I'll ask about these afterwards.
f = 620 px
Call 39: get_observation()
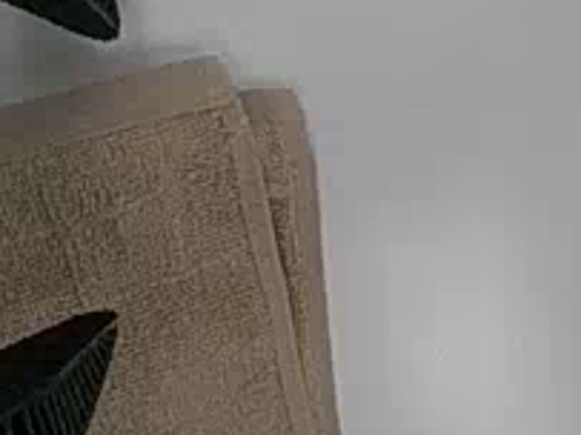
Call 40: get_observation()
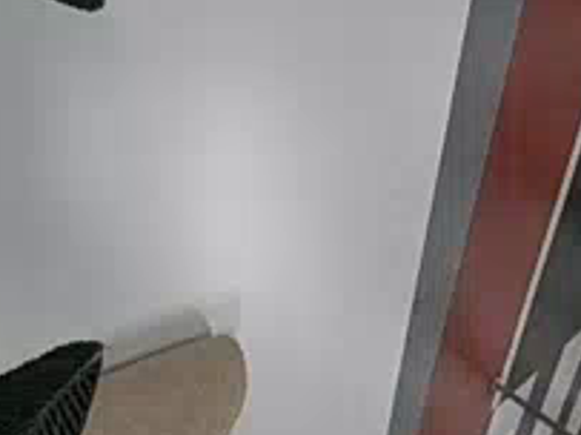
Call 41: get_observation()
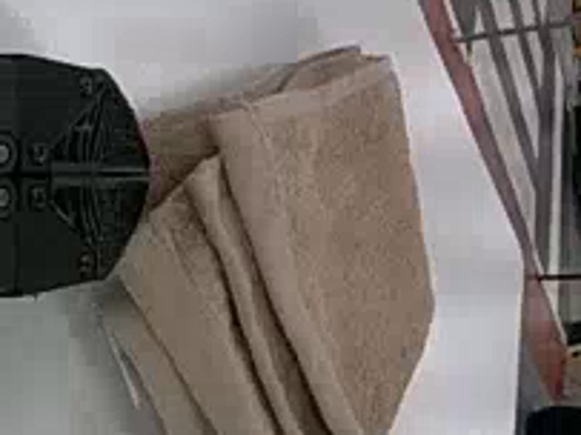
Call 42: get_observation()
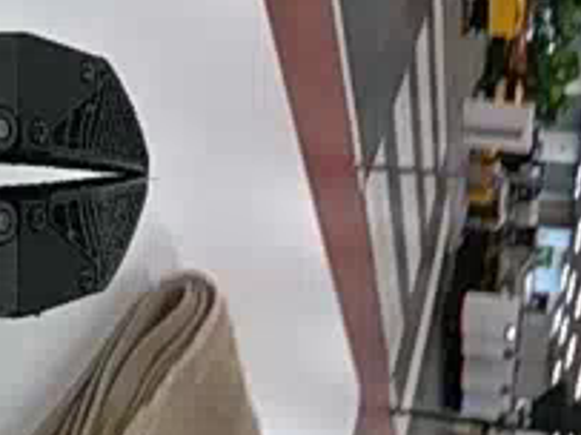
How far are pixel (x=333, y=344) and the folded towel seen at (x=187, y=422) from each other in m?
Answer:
approximately 0.42 metres
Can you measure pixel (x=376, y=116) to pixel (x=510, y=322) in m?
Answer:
approximately 5.10 metres
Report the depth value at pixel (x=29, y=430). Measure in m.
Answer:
approximately 0.31 metres
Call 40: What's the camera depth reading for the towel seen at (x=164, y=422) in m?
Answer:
approximately 0.37 metres
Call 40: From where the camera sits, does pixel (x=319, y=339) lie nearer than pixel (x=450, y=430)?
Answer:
yes
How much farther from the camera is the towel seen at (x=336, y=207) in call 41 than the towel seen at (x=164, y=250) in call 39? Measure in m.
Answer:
0.07 metres
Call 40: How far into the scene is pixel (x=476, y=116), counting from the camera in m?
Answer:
approximately 2.12 metres
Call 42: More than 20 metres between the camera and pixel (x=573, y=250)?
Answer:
no
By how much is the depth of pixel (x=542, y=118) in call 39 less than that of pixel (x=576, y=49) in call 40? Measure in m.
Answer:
2.16 metres
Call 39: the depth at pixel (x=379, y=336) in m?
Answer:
approximately 0.26 metres
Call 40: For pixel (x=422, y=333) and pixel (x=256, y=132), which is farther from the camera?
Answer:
pixel (x=422, y=333)
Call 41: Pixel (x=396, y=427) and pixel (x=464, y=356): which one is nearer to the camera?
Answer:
pixel (x=396, y=427)
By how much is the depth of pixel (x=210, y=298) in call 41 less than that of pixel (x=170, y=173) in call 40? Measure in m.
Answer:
0.12 metres
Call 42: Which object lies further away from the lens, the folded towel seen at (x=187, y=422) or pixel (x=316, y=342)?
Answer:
pixel (x=316, y=342)
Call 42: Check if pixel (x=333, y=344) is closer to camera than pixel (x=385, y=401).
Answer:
yes
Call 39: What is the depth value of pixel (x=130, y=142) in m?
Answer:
approximately 0.19 metres
